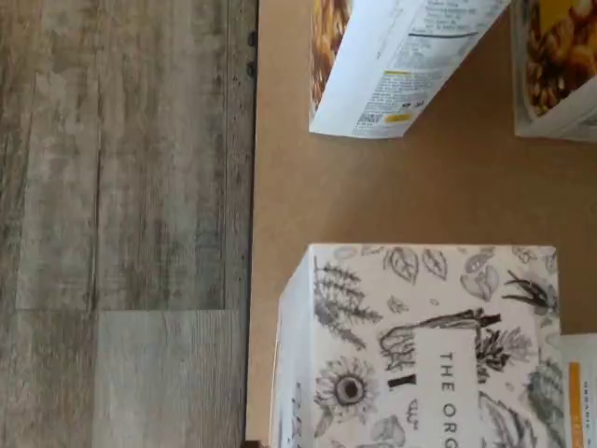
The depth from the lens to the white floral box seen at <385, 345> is 13.4cm.
